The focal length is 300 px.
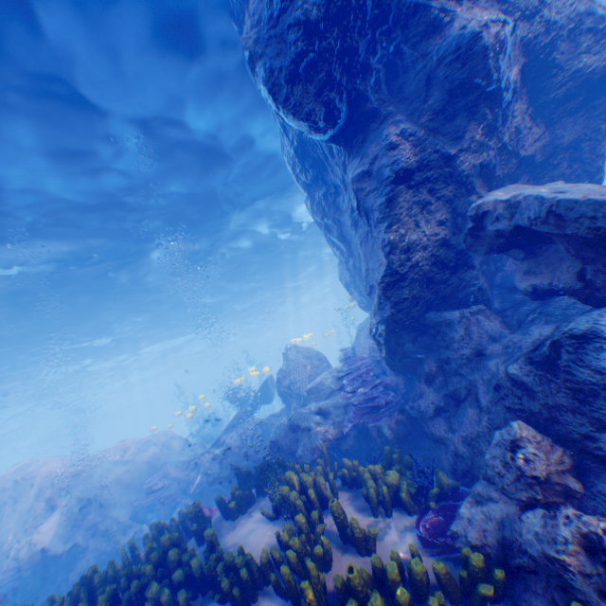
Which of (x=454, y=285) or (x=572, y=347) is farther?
(x=454, y=285)

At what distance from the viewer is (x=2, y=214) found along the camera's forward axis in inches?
402

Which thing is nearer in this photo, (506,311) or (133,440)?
(506,311)

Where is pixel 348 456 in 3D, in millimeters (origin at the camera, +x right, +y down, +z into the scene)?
(1113, 3729, 7344)

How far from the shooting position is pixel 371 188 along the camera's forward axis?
20.6ft

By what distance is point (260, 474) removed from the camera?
8.09m

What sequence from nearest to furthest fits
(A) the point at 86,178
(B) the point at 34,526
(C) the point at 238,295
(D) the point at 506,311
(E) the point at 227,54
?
(D) the point at 506,311 → (E) the point at 227,54 → (A) the point at 86,178 → (B) the point at 34,526 → (C) the point at 238,295

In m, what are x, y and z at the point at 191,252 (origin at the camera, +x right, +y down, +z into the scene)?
(-6.70, -3.05, 18.25)

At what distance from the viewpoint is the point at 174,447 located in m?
17.1

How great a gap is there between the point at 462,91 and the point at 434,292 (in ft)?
12.3

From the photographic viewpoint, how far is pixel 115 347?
29156mm

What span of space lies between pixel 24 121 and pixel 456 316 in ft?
38.5

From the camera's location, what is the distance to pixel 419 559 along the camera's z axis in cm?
397

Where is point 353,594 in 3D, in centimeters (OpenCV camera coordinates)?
(59, 342, 356)

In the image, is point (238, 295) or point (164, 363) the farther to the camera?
point (164, 363)

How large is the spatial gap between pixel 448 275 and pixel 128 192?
38.7 feet

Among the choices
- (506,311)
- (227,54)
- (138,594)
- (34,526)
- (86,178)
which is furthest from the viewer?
(34,526)

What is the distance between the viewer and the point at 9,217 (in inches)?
411

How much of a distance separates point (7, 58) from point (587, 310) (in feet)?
39.7

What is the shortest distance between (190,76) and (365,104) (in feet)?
18.7

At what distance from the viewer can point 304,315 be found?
65750 millimetres

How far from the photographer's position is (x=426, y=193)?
6027mm

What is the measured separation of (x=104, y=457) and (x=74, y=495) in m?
3.46
